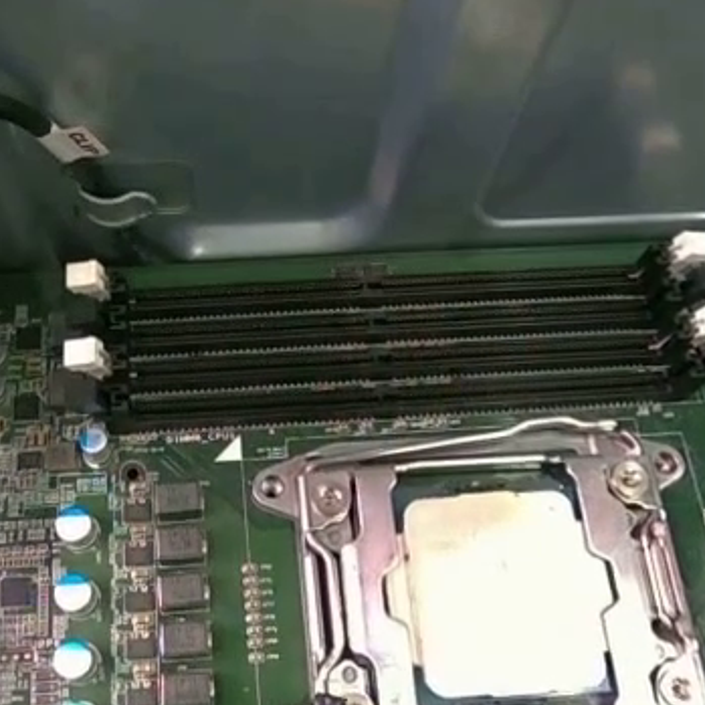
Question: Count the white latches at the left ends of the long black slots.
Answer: There are two white latches at the left ends.

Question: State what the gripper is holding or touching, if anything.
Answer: No gripper is visible, and nothing is seen being held.

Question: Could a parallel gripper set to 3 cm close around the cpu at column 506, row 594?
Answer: no

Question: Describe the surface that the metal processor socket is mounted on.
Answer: A green circuit board

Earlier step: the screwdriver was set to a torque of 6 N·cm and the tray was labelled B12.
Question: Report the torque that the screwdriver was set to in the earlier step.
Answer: 6 N·cm

